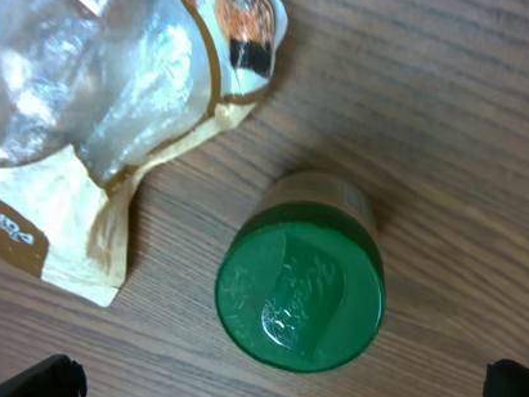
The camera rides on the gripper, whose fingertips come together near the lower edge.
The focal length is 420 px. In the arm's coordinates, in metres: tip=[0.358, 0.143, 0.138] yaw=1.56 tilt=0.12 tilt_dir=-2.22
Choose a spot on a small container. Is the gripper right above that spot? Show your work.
Small container: pixel (300, 281)
Where the gripper would land: (309, 263)
Gap right in the picture ≈ -0.003 m
Gap up in the picture ≈ -0.008 m
Picture right, in the arm's axes = (cos(yaw), sin(yaw)) = (cos(1.56), sin(1.56)) = (0.011, 1.000)
Picture up, in the arm's axes = (-sin(yaw), cos(yaw)) = (-1.000, 0.011)
Move = gap right × picture right + gap up × picture up = -0.003 × (0.011, 1.000) + (-0.008) × (-1.000, 0.011) = (0.008, -0.003) m
New position = tip + move = (0.358, 0.143) + (0.008, -0.003) = (0.366, 0.140) m
Length of the move = √(0.008² + (-0.003)²) = 0.009 m
Lined up (within 0.02 m)? 0.009 < 0.02, so yes
